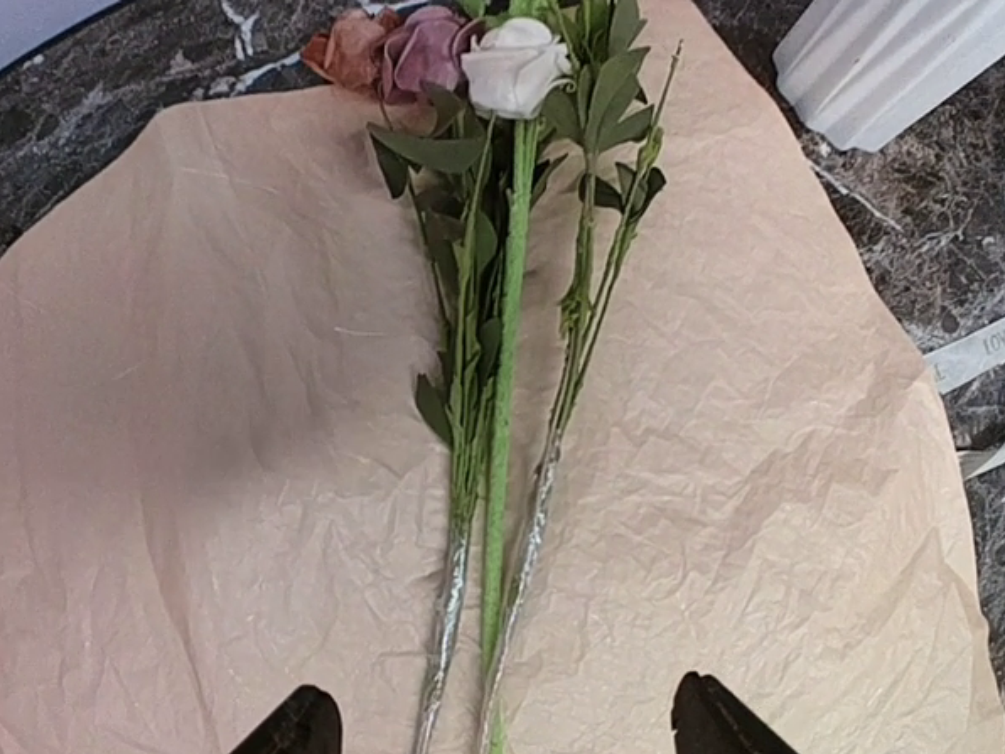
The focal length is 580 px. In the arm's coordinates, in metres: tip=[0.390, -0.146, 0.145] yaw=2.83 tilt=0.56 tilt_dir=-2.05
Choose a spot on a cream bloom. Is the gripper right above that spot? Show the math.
Cream bloom: pixel (511, 64)
Where the gripper would land: (474, 590)
Offset right in the picture ~ 0.013 m
Offset up in the picture ~ 0.187 m
Picture right, in the arm's axes = (cos(yaw), sin(yaw)) = (cos(2.83), sin(2.83)) = (-0.952, 0.307)
Picture up, in the arm's axes = (-sin(yaw), cos(yaw)) = (-0.307, -0.952)
Move = offset right * picture right + offset up * picture up = 0.013 * (-0.952, 0.307) + 0.187 * (-0.307, -0.952) = (-0.070, -0.174) m
Goal = tip + move = (0.390, -0.146) + (-0.070, -0.174) = (0.320, -0.320) m
Length of the move = sqrt((-0.070)**2 + (-0.174)**2) = 0.188 m
Lined up (within 0.02 m)? 0.188 >= 0.02, so no
